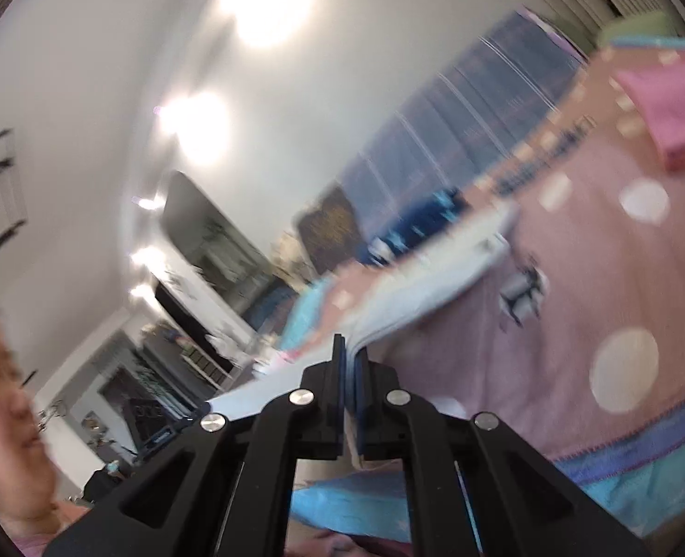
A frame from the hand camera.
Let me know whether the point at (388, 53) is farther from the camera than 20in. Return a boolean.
true

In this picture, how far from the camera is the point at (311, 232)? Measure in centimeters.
177.2

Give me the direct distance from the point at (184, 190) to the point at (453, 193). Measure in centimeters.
291.4

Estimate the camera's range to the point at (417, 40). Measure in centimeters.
104.4

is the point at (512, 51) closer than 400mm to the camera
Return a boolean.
false

